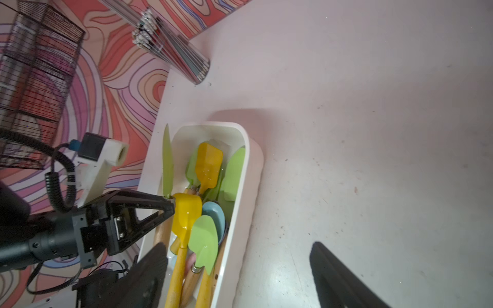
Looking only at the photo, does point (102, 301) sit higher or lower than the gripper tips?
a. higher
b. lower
b. lower
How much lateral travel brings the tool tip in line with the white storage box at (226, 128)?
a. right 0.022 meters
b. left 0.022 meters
b. left 0.022 meters
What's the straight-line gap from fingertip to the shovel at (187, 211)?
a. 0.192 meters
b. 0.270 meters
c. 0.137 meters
b. 0.270 meters
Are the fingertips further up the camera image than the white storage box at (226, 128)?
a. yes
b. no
b. no
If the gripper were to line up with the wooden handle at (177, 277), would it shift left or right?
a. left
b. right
a. left
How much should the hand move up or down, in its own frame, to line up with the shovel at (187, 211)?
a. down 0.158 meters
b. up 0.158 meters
a. down 0.158 meters
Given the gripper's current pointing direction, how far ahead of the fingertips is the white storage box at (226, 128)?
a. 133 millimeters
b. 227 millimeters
b. 227 millimeters
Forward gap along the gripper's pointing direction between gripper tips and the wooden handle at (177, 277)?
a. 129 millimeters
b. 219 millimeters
a. 129 millimeters
